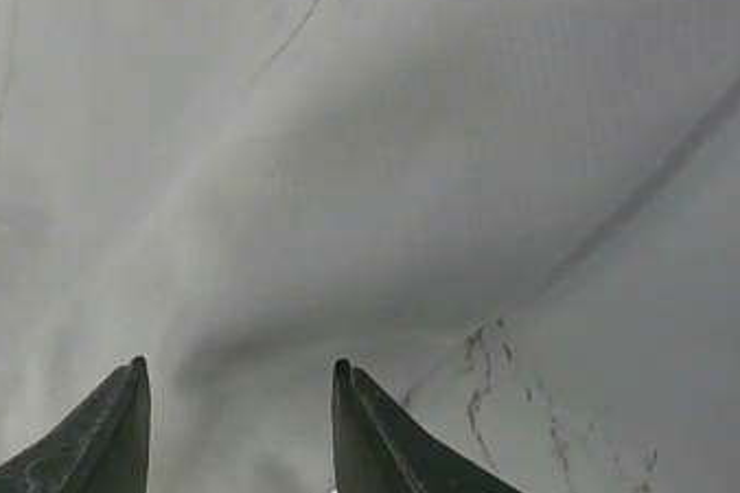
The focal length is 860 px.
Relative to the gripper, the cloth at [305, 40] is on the right.
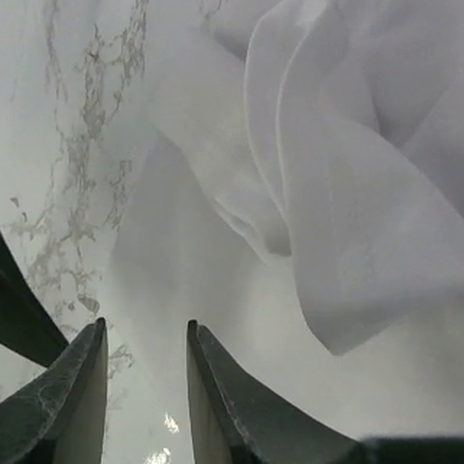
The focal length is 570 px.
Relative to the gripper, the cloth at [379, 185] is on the right.
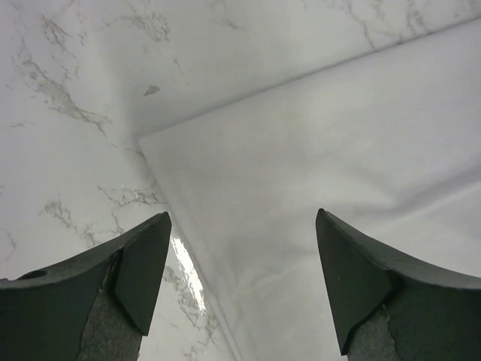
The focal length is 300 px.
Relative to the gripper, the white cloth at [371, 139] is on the right.
